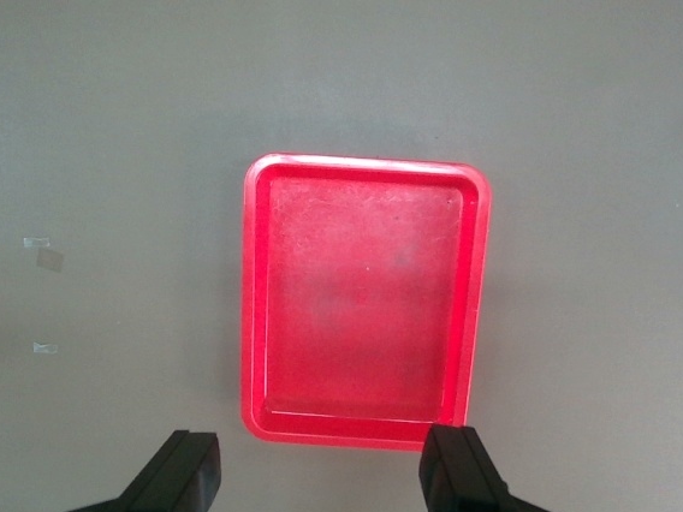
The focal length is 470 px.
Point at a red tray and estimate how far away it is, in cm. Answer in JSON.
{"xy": [366, 246], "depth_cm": 53.7}
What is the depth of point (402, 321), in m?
0.552
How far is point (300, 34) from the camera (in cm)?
49.7
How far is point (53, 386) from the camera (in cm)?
58.3
